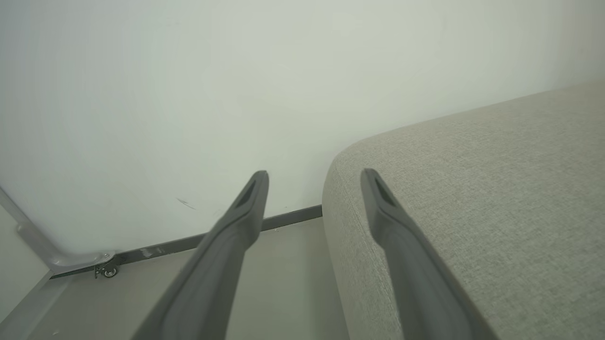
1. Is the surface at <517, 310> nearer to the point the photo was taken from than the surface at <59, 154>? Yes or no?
Yes.
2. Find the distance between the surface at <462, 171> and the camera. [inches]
9.5 inches.
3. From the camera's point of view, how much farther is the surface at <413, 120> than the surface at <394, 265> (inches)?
22.7 inches.
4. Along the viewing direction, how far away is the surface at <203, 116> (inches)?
23.6 inches.
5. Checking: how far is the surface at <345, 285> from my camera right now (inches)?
10.9 inches.
